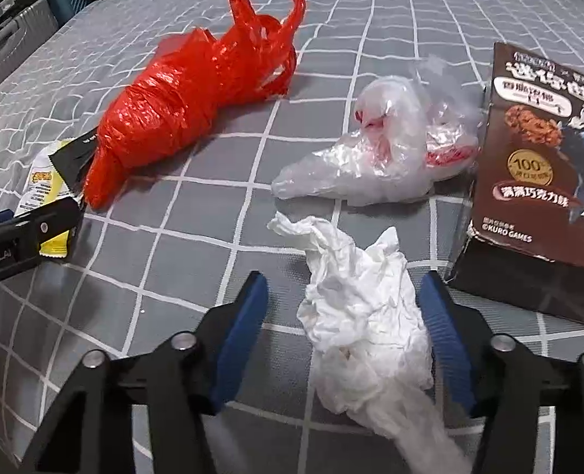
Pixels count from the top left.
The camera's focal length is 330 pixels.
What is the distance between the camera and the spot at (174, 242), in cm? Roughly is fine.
17 cm from the camera.
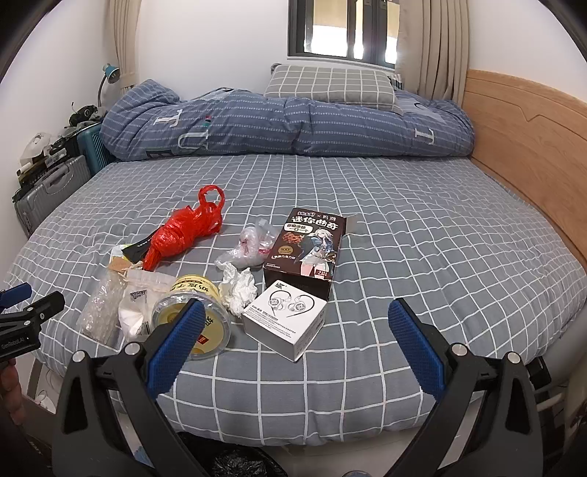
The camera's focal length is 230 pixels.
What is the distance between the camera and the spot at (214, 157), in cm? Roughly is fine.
82 cm from the camera.
